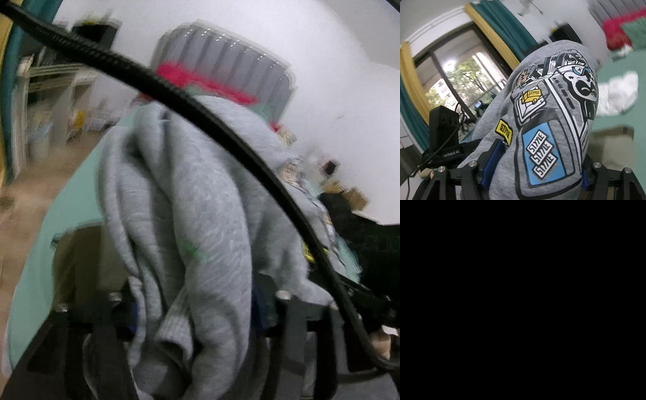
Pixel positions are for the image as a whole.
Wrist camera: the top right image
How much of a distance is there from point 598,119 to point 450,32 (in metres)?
2.359

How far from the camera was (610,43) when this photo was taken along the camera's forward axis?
0.937 meters

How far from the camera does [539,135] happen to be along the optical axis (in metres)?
0.079

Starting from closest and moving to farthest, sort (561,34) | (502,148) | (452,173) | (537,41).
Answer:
(452,173)
(502,148)
(561,34)
(537,41)

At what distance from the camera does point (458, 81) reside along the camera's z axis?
1.714m

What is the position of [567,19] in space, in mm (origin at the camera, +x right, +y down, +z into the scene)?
(744, -1482, 1625)

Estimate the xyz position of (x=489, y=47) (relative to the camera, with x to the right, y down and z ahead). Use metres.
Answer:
(-0.617, -0.964, 1.934)

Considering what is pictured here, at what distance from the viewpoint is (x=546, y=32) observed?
218.1 cm

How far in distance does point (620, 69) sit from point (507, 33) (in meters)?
1.789

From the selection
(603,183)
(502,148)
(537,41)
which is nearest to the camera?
(603,183)

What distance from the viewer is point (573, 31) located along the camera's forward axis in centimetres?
157.4

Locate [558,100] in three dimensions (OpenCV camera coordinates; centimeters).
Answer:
(2.9, 0.0, 9.2)

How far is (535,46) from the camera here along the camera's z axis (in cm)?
184.4

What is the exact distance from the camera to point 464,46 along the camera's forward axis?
5.931ft

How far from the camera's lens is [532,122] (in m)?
0.091

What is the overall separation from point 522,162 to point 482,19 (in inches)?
93.09

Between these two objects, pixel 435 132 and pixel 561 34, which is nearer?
pixel 435 132

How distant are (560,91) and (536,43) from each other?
7.128 feet

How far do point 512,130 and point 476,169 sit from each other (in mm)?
48

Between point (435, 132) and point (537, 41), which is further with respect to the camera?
point (537, 41)

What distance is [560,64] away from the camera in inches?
4.68

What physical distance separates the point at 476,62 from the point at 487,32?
1.878ft

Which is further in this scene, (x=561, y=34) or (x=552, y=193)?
(x=561, y=34)
